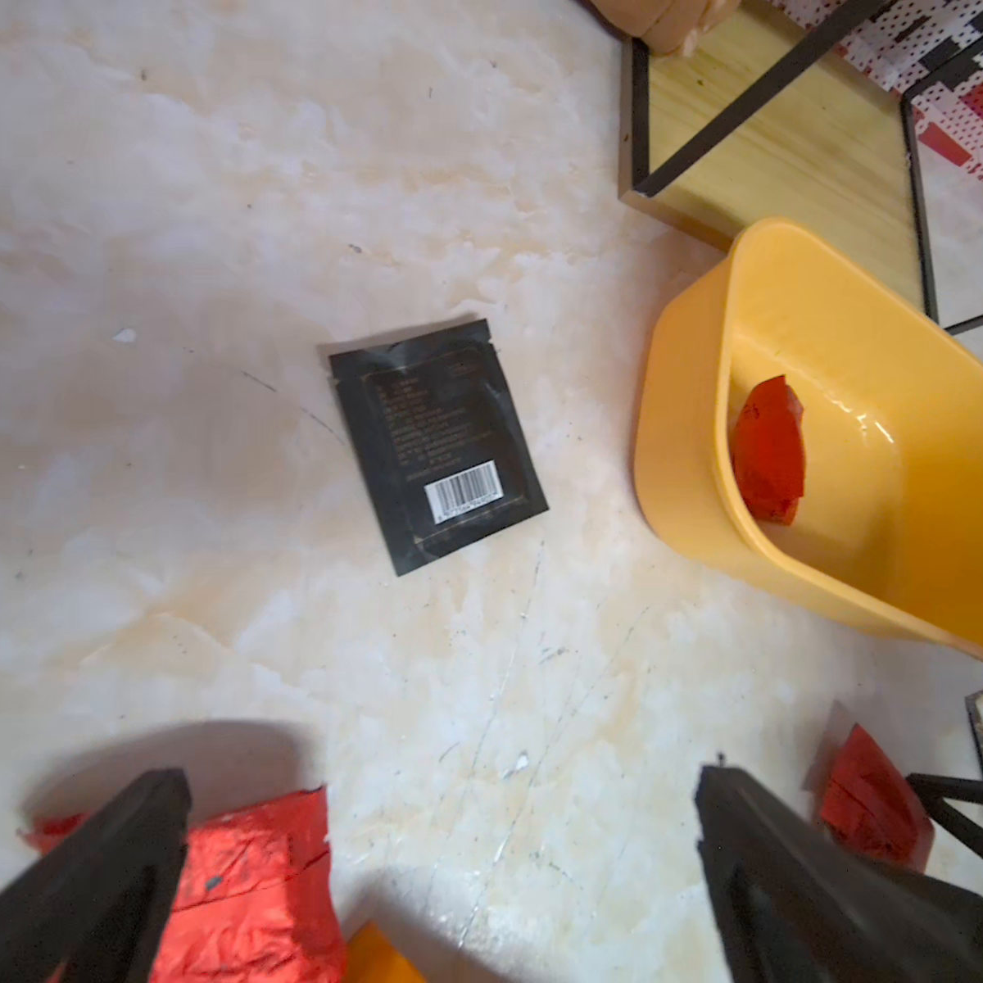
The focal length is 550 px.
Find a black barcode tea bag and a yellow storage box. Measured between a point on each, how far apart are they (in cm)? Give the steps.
Black barcode tea bag: pixel (437, 444), depth ≈ 23.7 cm
Yellow storage box: pixel (690, 358), depth ≈ 24.9 cm
Offset in the image plane ≈ 12.0 cm
Depth offset = 24.9 - 23.7 = 1.2 cm
Straight-line distance = sqrt(offset in the image plane^2 + depth offset^2) = sqrt(12.0^2 + 1.2^2) = 12.1 cm
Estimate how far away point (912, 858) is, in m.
0.31
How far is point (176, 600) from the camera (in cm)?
19.3
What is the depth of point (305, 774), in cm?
20.1
